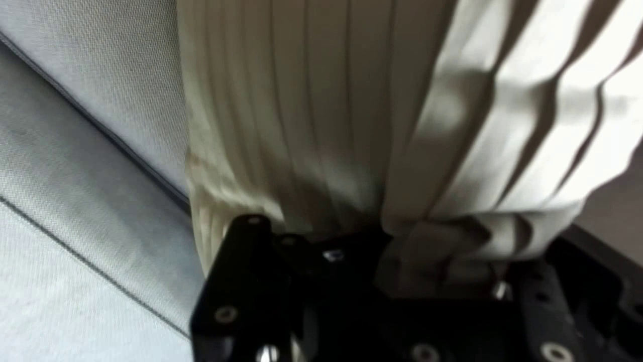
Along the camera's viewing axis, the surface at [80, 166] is 30.9cm out.
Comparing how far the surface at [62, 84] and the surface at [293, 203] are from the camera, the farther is the surface at [62, 84].
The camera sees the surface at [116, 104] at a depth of 29.6cm.
